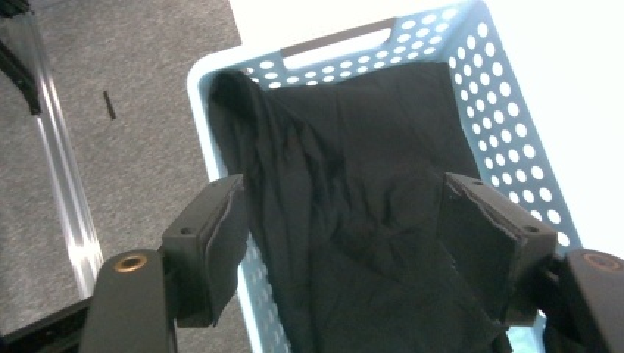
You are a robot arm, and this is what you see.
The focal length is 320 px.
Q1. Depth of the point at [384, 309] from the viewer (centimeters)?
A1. 24.0cm

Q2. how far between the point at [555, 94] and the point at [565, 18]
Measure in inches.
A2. 2.9in

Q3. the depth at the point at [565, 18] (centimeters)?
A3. 29.4cm

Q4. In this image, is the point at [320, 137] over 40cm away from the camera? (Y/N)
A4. N

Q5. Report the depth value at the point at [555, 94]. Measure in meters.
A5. 0.287m

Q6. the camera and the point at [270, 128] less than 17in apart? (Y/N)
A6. Y

